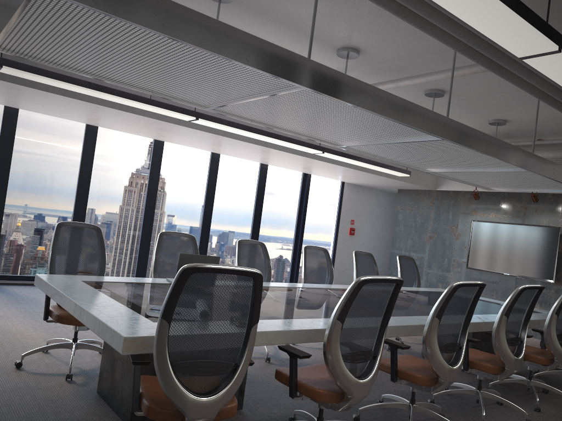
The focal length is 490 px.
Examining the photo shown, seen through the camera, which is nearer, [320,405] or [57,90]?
[320,405]

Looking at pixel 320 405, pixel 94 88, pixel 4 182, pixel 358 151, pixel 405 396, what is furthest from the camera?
pixel 4 182

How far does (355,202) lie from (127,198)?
17.9 ft

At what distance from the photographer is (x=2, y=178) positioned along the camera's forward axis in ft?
23.1

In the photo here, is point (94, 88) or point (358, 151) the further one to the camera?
point (358, 151)

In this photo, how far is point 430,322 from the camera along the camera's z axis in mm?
3315

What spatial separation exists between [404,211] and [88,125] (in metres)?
6.76

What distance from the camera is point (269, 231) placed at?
397 inches

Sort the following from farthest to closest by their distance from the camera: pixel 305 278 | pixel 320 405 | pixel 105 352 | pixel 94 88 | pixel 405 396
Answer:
pixel 305 278, pixel 94 88, pixel 405 396, pixel 105 352, pixel 320 405

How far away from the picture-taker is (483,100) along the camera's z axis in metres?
6.39

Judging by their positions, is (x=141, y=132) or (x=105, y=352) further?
(x=141, y=132)

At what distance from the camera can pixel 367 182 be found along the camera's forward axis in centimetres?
1050

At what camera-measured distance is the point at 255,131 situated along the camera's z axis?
6089mm

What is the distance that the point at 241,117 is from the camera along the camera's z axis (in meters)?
4.50

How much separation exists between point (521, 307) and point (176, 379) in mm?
3157

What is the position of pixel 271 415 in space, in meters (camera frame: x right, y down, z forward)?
(-0.07, 1.48, 3.51)

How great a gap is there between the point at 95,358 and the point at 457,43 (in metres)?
3.90

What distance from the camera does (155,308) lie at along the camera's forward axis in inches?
117

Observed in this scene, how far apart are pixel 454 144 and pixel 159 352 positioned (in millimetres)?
3383

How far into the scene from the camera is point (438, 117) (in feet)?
13.5

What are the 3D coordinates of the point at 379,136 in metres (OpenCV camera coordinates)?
(0.92, -0.69, 4.56)

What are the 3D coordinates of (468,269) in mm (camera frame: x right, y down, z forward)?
(3668, 1155, 9526)

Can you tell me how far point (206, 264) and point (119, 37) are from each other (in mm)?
1504
